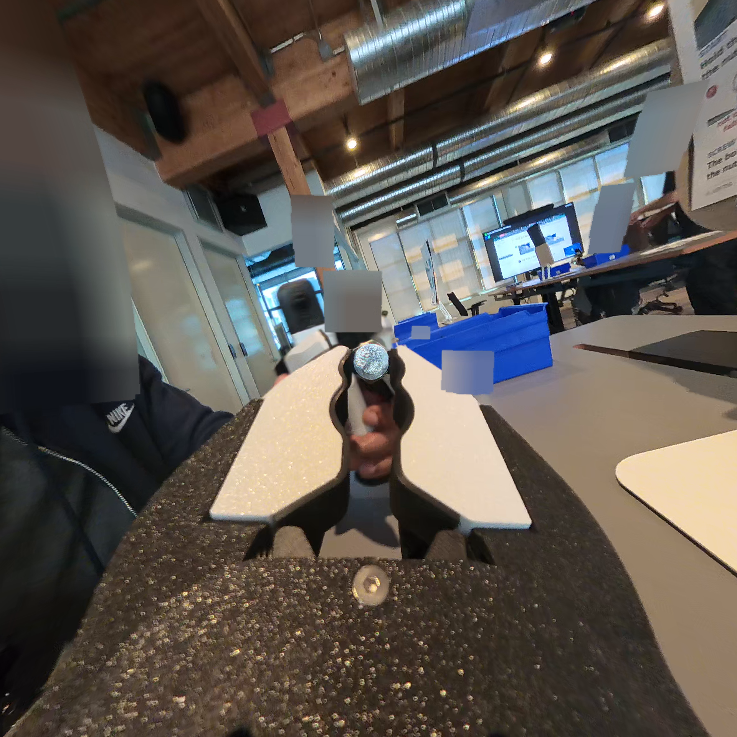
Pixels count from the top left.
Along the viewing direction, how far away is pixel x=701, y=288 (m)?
Roughly 2.002m.
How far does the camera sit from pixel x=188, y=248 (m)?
Roughly 3.140m.
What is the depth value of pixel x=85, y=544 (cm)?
Roughly 27.3cm.
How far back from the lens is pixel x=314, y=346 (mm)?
Roughly 176mm.
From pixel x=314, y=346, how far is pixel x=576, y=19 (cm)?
Roughly 461.9cm.
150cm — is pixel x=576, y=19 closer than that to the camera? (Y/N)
N.
